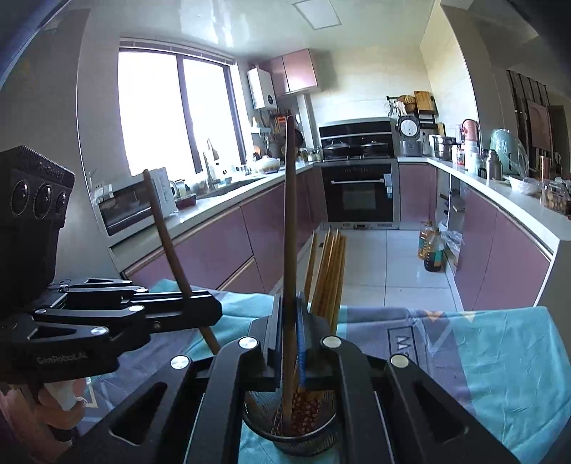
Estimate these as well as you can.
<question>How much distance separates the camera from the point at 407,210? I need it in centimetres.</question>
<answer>The camera is 207.5cm from the point at 407,210.</answer>
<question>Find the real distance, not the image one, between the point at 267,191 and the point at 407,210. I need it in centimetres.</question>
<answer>About 154.6cm, straight-line.</answer>
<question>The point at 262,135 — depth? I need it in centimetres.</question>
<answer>Approximately 224.3cm.</answer>
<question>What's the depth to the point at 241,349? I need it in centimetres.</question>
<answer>The camera is 7.6cm from the point at 241,349.</answer>
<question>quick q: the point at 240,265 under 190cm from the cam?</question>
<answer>yes</answer>
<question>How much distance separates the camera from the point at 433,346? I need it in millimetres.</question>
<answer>The camera is 237mm from the point at 433,346.</answer>
